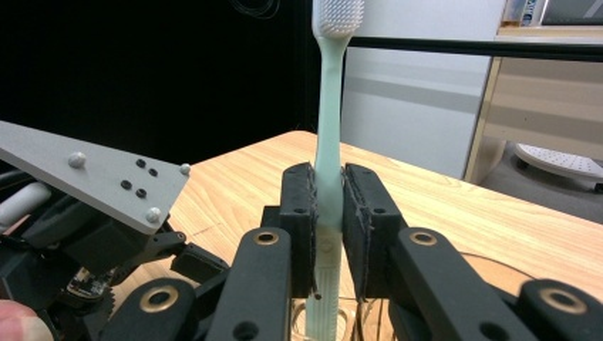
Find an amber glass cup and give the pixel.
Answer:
(356, 313)

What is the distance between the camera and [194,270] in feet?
0.730

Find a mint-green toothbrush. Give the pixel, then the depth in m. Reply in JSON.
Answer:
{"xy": [327, 91], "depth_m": 0.095}

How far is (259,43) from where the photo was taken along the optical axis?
144.6 cm

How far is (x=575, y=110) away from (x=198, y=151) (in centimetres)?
152.1

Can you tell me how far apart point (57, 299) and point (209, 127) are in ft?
4.531

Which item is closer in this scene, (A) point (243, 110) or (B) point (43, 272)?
(B) point (43, 272)

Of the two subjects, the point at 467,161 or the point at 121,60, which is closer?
the point at 121,60

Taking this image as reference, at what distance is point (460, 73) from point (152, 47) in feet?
4.063

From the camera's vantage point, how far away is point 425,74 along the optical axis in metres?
1.397

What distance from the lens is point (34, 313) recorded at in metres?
0.127

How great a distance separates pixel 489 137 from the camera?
53.76 inches

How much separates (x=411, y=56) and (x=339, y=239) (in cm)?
150.6

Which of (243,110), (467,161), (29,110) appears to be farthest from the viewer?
(243,110)

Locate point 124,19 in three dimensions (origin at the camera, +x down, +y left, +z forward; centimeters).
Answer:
(-52.3, 60.9, 105.9)

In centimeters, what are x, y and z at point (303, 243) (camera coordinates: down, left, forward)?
(1.8, -0.1, 7.7)

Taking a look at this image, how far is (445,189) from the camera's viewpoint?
1.220ft

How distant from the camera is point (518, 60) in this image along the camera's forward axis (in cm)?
116.7

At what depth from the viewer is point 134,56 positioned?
1.125 metres
